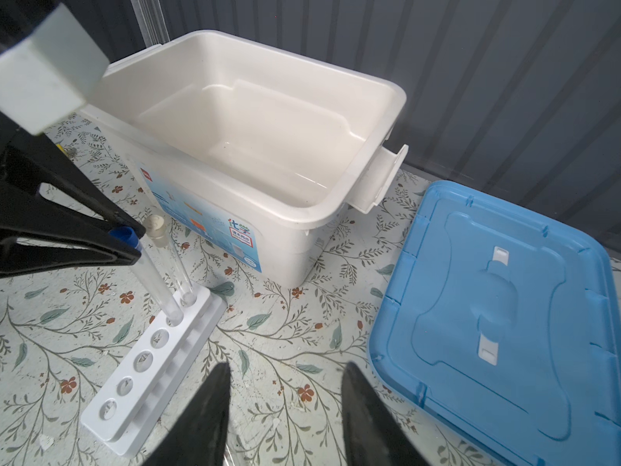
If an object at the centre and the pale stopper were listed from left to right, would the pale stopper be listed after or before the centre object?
before

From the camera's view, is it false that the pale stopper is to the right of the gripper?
yes

